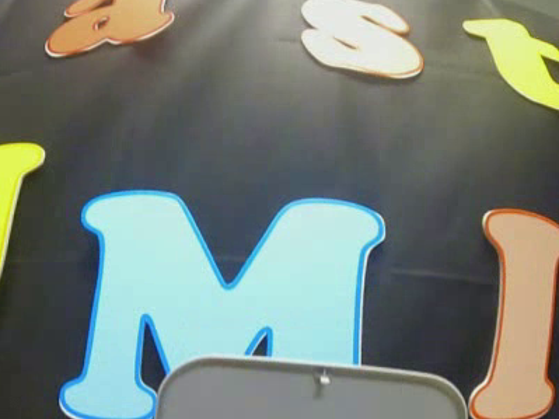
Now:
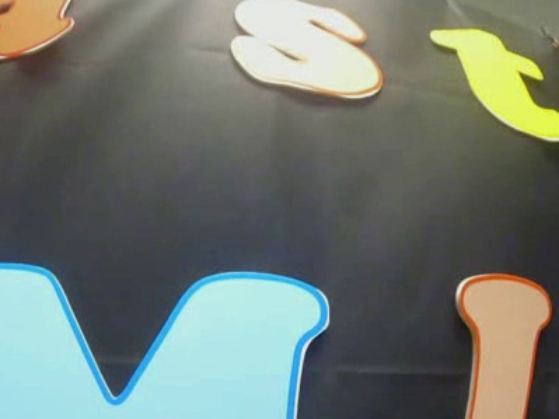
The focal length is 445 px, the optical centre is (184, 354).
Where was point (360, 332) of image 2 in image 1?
[409, 245]
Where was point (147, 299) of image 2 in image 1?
[249, 216]
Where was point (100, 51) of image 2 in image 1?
[198, 38]
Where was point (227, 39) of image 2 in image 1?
[298, 32]
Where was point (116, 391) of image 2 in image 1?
[229, 280]
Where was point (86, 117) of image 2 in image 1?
[194, 89]
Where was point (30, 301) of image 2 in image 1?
[164, 217]
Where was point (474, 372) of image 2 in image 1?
[501, 283]
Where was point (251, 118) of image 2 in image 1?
[320, 92]
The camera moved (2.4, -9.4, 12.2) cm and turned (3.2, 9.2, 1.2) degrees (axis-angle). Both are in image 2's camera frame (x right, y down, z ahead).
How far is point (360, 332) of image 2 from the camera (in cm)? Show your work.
Match in image 1: (409, 245)
Lens distortion: too large to triangulate
Depth by eye ≈ 35.5 cm
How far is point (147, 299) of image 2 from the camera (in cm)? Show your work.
Match in image 1: (249, 216)
Lens distortion: too large to triangulate
Depth by eye ≈ 35.3 cm
